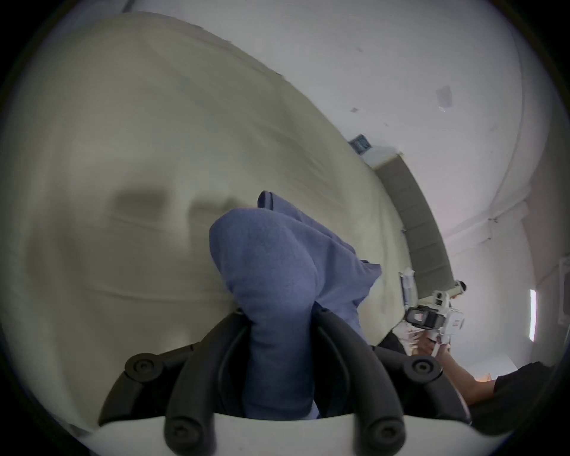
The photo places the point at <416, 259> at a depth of 0.913 meters.
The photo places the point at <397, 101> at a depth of 0.828 meters.
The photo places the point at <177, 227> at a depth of 0.118 meters.
